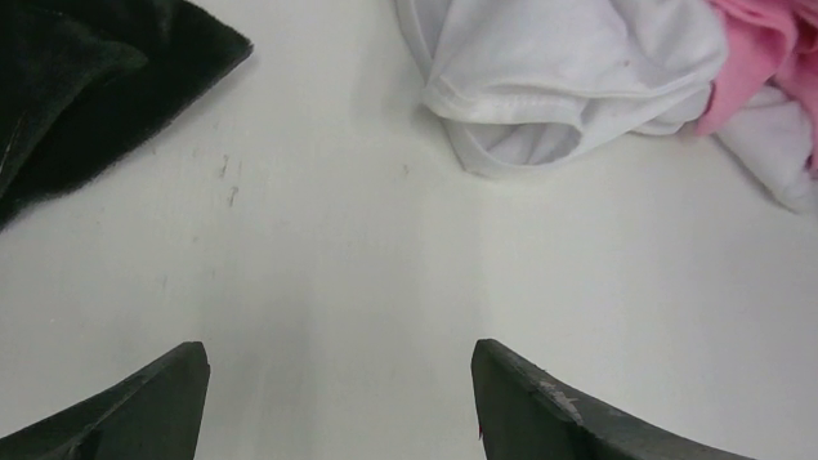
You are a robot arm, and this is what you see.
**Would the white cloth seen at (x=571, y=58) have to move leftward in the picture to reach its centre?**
Yes

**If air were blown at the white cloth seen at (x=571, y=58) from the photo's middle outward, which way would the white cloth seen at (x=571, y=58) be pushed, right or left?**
Right

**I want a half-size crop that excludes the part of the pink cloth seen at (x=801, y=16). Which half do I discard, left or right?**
Right

